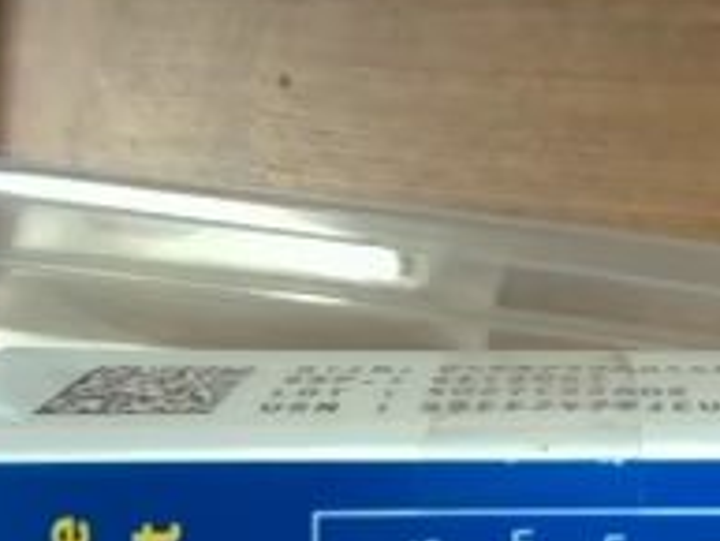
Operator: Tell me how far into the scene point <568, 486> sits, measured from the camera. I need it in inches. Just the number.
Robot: 2.4
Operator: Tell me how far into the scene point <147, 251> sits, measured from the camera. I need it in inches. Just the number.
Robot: 10.6
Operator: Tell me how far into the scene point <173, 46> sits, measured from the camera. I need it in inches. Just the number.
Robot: 11.0
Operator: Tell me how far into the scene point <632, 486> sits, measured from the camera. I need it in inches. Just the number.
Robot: 2.4
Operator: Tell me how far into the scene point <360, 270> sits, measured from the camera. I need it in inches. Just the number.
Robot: 9.8
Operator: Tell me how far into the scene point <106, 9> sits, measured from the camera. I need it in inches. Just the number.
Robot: 11.4
